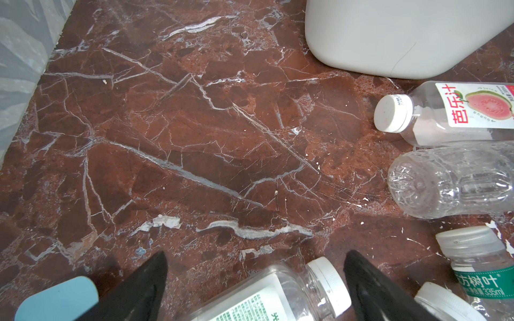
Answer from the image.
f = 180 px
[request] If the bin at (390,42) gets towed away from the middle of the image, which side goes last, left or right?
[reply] left
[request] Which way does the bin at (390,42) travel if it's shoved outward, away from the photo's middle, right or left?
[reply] right
